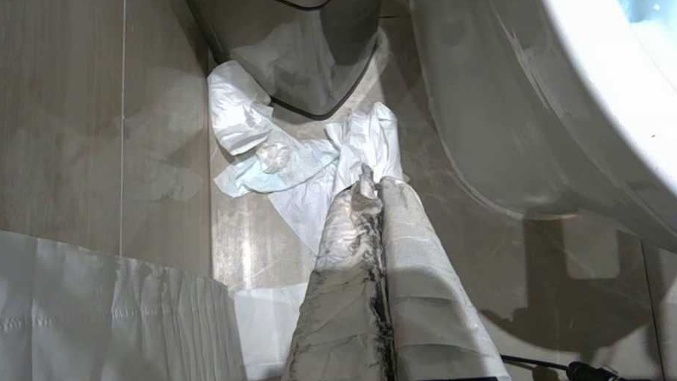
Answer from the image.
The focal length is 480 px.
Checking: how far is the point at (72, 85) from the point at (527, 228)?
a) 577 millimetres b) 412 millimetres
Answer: a
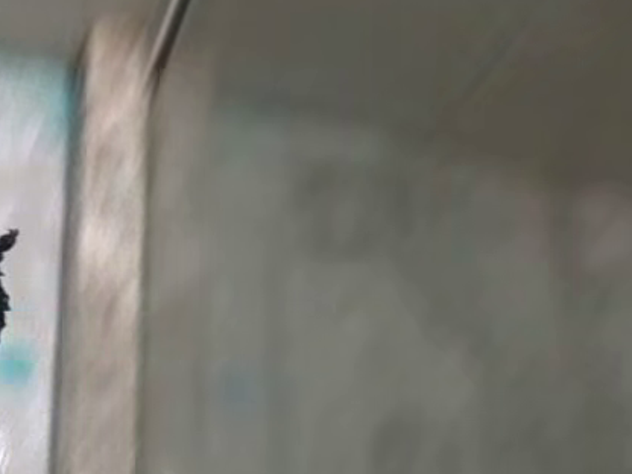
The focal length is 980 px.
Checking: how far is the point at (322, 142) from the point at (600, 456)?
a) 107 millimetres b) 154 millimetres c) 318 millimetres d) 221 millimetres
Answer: c
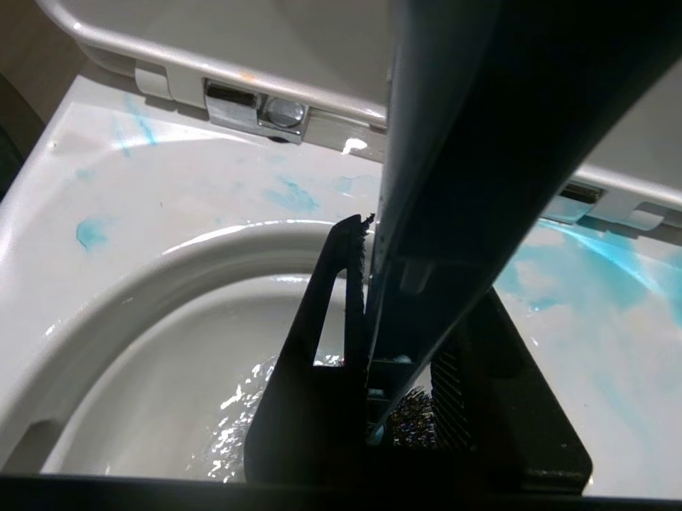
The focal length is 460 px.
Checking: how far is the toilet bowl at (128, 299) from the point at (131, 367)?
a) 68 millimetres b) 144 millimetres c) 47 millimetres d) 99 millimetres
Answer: c
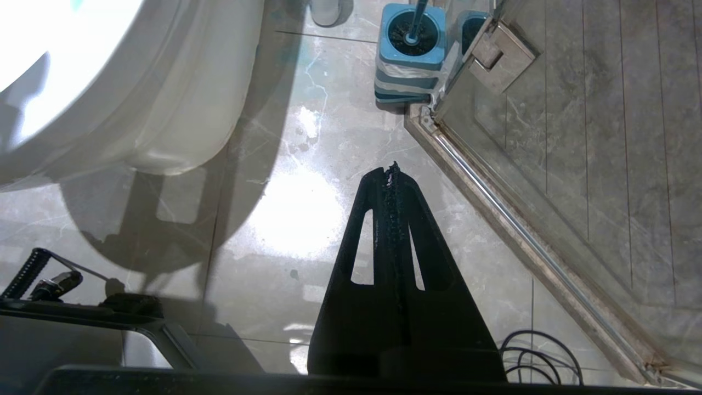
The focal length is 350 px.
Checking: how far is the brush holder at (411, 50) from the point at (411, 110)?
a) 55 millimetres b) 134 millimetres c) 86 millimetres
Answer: b
